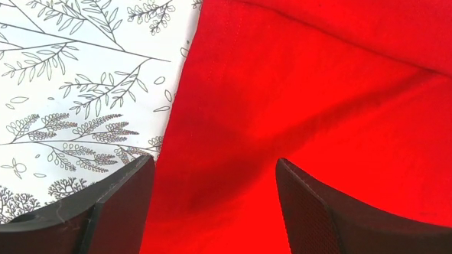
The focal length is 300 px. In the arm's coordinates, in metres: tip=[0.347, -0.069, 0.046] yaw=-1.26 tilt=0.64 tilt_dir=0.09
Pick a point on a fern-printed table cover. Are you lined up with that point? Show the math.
Fern-printed table cover: pixel (86, 24)
Spot straight below the gripper: (204, 146)
Gap right in the picture ≈ -0.061 m
Gap up in the picture ≈ 0.068 m
Picture right, in the arm's axes = (cos(yaw), sin(yaw)) = (cos(-1.26), sin(-1.26)) = (0.306, -0.952)
Picture up, in the arm's axes = (-sin(yaw), cos(yaw)) = (0.952, 0.306)
Move = gap right × picture right + gap up × picture up = -0.061 × (0.306, -0.952) + 0.068 × (0.952, 0.306) = (0.046, 0.079) m
Target = tip + move = (0.347, -0.069) + (0.046, 0.079) = (0.393, 0.010) m
Length of the move = √(0.046² + 0.079²) = 0.091 m
Lined up (within 0.02 m)? 0.091 ≥ 0.02, so no
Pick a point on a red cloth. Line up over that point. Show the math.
Red cloth: pixel (322, 37)
Spot straight below the gripper: (204, 146)
Gap right in the picture ≈ 0.067 m
Gap up in the picture ≈ 0.062 m
Picture right, in the arm's axes = (cos(yaw), sin(yaw)) = (cos(-1.26), sin(-1.26)) = (0.306, -0.952)
Picture up, in the arm's axes = (-sin(yaw), cos(yaw)) = (0.952, 0.306)
Move = gap right × picture right + gap up × picture up = 0.067 × (0.306, -0.952) + 0.062 × (0.952, 0.306) = (0.080, -0.045) m
Target = tip + move = (0.347, -0.069) + (0.080, -0.045) = (0.427, -0.114) m
Length of the move = √(0.080² + (-0.045)²) = 0.092 m
Lined up before moving (within 0.02 m)? 0.092 ≥ 0.02, so no
